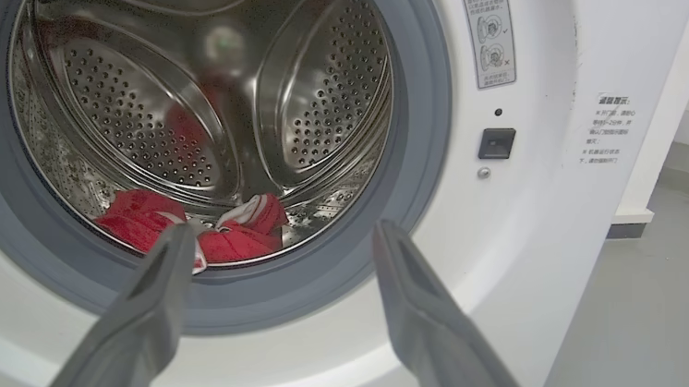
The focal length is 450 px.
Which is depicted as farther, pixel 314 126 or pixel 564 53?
pixel 314 126

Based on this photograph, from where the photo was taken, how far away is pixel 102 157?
659mm

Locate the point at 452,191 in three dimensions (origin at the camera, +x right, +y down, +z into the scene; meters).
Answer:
(0.078, -0.001, 0.340)

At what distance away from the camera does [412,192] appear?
33.3 centimetres

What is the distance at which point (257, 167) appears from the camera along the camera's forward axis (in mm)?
784

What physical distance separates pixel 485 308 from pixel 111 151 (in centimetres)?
58.5

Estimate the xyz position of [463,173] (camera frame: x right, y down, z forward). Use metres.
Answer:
(0.085, -0.014, 0.334)

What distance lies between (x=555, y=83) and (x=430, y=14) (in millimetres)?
94

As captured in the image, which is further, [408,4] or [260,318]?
[260,318]

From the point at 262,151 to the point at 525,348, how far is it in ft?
1.704

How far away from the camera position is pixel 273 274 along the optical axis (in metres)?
0.393

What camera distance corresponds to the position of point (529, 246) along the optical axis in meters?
0.348

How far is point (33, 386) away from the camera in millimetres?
339

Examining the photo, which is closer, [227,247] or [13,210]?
[13,210]

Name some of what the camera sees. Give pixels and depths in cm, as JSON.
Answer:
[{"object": "clothes", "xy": [235, 243], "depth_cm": 47.2}]

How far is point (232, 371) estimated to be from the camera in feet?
1.271

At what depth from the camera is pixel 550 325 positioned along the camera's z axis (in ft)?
1.294

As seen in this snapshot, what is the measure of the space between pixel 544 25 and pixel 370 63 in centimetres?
43.9
